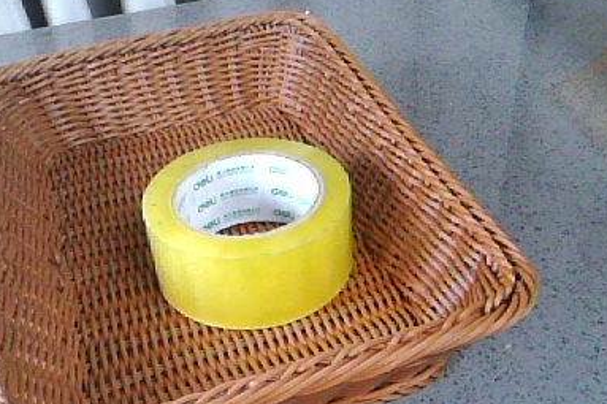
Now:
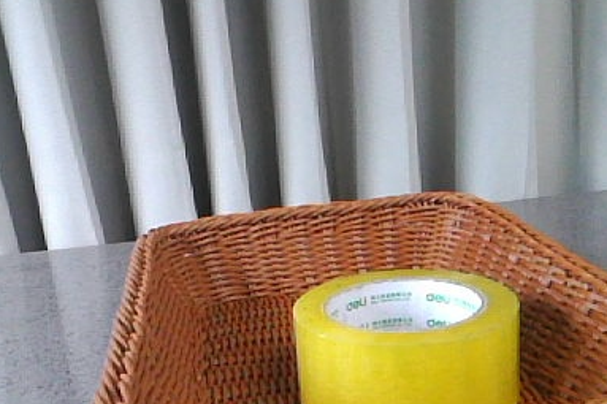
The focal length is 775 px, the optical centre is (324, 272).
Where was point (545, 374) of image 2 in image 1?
[375, 238]
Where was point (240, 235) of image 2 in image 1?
[77, 74]
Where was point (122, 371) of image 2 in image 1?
out of view
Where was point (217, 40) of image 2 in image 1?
out of view
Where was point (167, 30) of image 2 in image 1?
out of view
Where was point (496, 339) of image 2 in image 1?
[329, 236]
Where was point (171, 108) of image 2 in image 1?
out of view
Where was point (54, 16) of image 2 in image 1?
out of view
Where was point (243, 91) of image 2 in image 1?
out of view
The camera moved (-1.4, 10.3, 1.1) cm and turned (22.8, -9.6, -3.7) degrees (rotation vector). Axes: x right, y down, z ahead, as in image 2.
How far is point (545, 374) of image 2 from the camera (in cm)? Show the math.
In image 1: (375, 238)
Lens distortion: small
Corrected for the turn = (375, 238) rotated by (-22.8, 9.6, 3.7) degrees = (509, 571)
Disparity in y = 571 - 374 = 197 px
Pixels from centre = 571 - 272 = 299 px
Depth = (focal length × move down - pixels from centre × move ahead) / disparity = (775 × 10.3 - 299 × 1.1) / 197 = (7982.5 - 328.9) / 197 = 7653.6 / 197 = 38.9 cm
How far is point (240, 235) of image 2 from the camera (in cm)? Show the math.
In image 1: (77, 74)
Lens distortion: small
Corrected for the turn = (77, 74) rotated by (-22.8, 9.6, 3.7) degrees = (222, 379)
Disparity in y = 379 - 235 = 144 px
Pixels from centre = 379 - 272 = 107 px
Depth = (focal length × move down - pixels from centre × move ahead) / disparity = (775 × 10.3 - 107 × 1.1) / 144 = (7982.5 - 117.7) / 144 = 7864.8 / 144 = 54.6 cm
